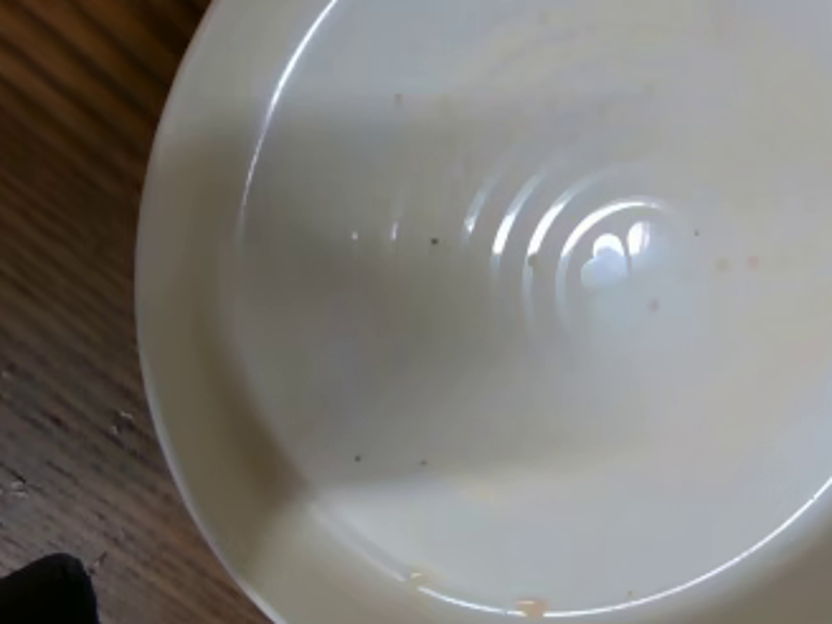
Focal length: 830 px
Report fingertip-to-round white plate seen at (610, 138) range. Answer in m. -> 0.103 m
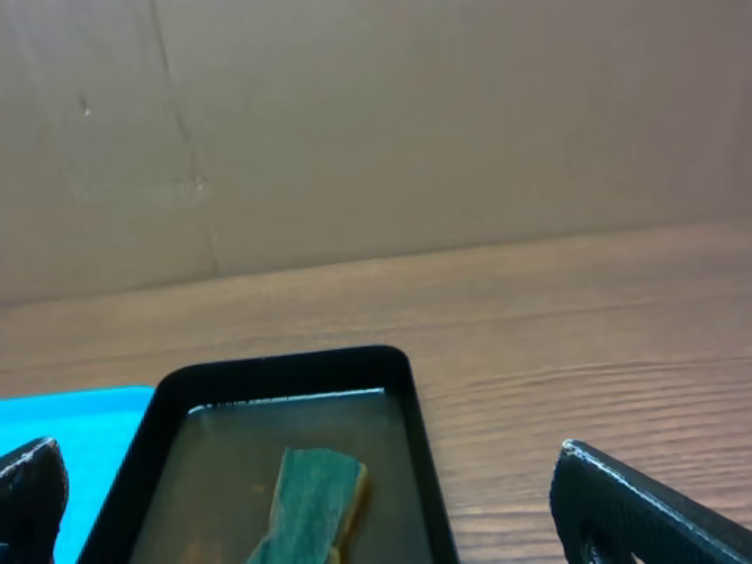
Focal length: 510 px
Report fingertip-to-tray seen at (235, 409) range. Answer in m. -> 0.316 m
